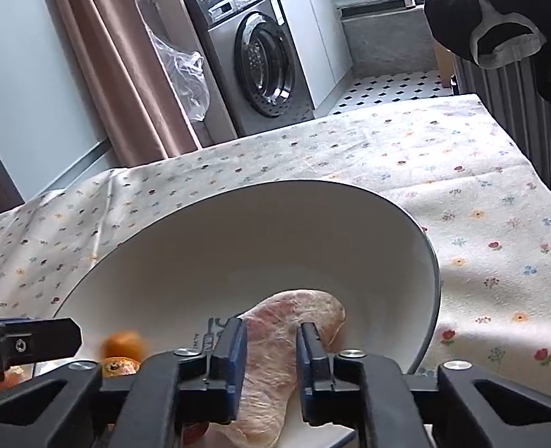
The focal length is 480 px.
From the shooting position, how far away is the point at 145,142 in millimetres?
1294

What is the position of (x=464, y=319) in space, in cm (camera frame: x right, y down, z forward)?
(9.0, 4.6, 21.5)

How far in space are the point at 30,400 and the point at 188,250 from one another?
0.230m

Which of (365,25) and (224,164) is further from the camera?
(365,25)

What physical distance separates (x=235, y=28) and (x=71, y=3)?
2.454ft

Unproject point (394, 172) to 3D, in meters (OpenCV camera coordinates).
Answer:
(0.087, -0.038, 0.348)

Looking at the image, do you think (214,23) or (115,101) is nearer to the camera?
(115,101)

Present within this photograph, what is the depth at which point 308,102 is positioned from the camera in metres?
2.193

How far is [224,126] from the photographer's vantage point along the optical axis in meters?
1.748

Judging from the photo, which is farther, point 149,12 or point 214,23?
point 214,23

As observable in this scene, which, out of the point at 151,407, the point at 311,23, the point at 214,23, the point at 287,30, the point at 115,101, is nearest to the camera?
the point at 151,407

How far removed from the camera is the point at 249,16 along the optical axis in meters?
1.795

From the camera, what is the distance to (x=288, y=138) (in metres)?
0.464

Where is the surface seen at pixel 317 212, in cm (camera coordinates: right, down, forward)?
(2.5, -0.6, 28.3)

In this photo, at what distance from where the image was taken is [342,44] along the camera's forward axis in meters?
2.595

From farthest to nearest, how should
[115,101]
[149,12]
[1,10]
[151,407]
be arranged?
[149,12] → [115,101] → [1,10] → [151,407]

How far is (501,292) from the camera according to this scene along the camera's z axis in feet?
0.728

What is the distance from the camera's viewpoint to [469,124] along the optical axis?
0.380m

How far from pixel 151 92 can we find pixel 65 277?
3.433 ft

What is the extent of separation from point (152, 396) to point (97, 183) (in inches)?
19.42

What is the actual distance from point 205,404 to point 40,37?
122.4cm

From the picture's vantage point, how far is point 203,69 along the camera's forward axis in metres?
1.615

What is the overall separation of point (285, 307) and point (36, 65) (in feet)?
3.582
